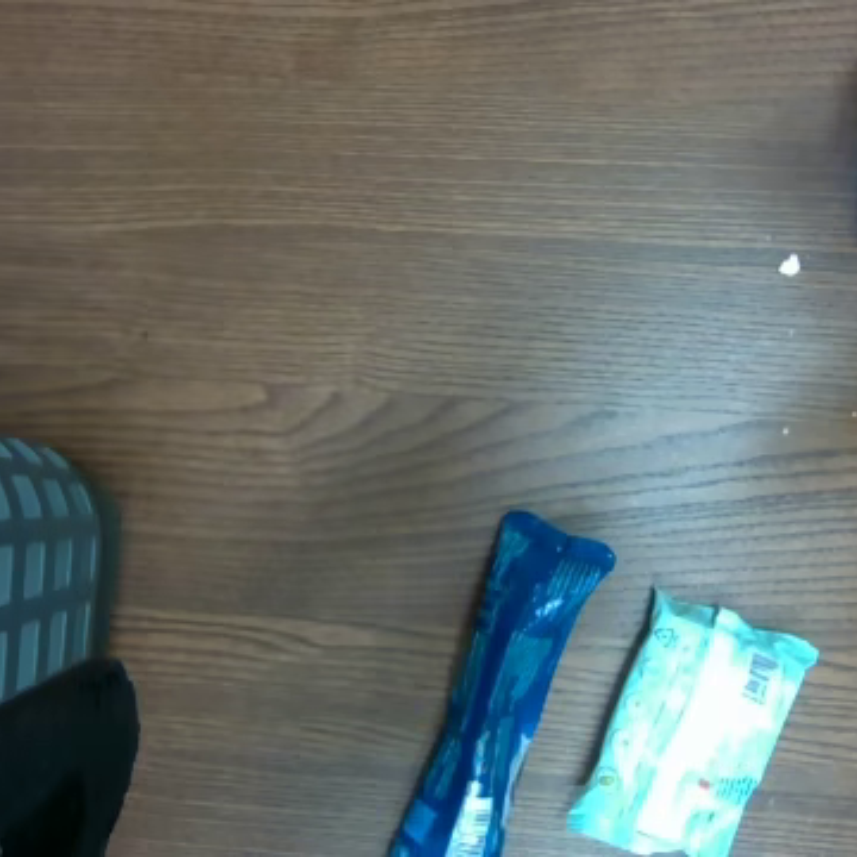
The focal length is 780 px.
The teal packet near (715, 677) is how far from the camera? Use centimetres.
37.3 centimeters.
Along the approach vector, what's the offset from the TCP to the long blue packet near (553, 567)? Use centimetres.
23.8 centimeters.
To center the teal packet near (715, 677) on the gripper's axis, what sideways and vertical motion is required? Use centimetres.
8.8 centimeters right / 19.9 centimeters down.
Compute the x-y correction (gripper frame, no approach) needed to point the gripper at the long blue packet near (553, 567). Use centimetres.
1.0 centimeters right / 15.3 centimeters down.
